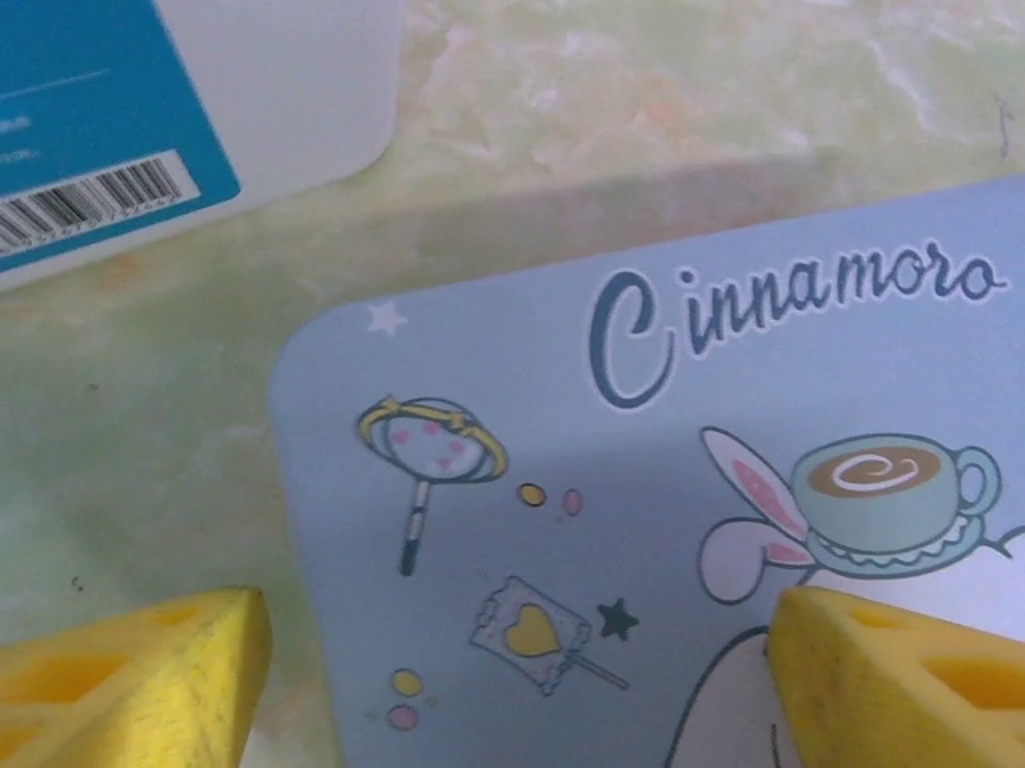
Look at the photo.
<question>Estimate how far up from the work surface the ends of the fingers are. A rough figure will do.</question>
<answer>The tool tip's height over the work surface is 69 millimeters.</answer>
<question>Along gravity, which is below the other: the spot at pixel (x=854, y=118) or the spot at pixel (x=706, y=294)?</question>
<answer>The one that's lower is the spot at pixel (x=854, y=118).</answer>
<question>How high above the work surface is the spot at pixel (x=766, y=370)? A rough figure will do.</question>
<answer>Relative to the work surface, the height of the spot at pixel (x=766, y=370) is 76 millimeters.</answer>
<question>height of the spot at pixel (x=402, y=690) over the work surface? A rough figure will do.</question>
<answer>The spot at pixel (x=402, y=690) is 63 millimeters above the work surface.</answer>
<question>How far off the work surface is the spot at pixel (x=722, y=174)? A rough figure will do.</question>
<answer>Measured up from the work surface, the spot at pixel (x=722, y=174) is at 0 millimeters.</answer>
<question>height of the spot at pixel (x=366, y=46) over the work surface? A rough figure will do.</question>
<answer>Relative to the work surface, the height of the spot at pixel (x=366, y=46) is 54 millimeters.</answer>
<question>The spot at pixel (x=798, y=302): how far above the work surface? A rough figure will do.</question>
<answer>Relative to the work surface, the height of the spot at pixel (x=798, y=302) is 78 millimeters.</answer>
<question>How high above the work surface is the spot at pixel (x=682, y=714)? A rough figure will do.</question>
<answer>Relative to the work surface, the height of the spot at pixel (x=682, y=714) is 66 millimeters.</answer>
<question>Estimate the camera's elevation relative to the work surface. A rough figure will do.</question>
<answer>The lens's height over the work surface is 167 millimeters.</answer>
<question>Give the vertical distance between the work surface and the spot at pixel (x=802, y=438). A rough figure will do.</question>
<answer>Relative to the work surface, the height of the spot at pixel (x=802, y=438) is 74 millimeters.</answer>
